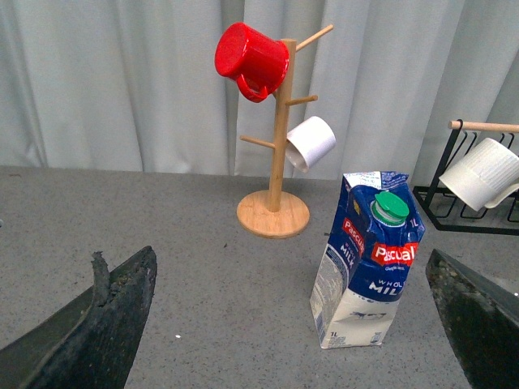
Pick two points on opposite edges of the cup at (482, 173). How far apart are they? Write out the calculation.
True span ≈ 9.8 cm
Endpoints: (467, 154), (503, 198)
Span in pixels = √((503 − 467)² + (198 − 154)²) = 57 px
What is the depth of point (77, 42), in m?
0.56
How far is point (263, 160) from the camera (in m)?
0.69
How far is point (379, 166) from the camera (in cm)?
69.4
